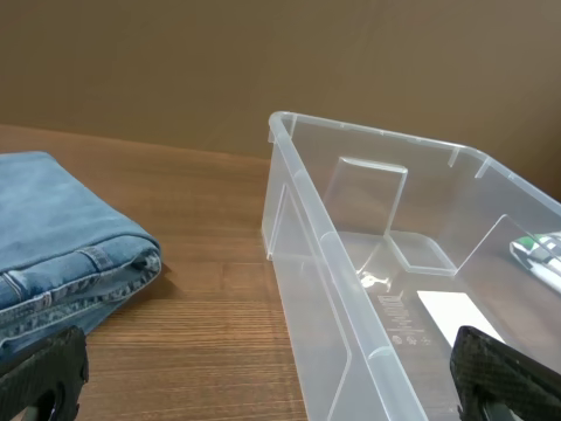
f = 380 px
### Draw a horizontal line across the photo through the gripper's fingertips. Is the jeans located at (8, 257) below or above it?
In the photo, the jeans located at (8, 257) is above the gripper's fingertips.

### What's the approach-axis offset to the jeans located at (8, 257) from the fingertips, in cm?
Approx. 15.2 cm.

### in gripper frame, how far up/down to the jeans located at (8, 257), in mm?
You'd move 74 mm down.

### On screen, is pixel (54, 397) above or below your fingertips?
Pixel (54, 397) appears below the fingertips in the photo.

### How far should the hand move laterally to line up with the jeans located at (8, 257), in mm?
It comes to 186 mm left.

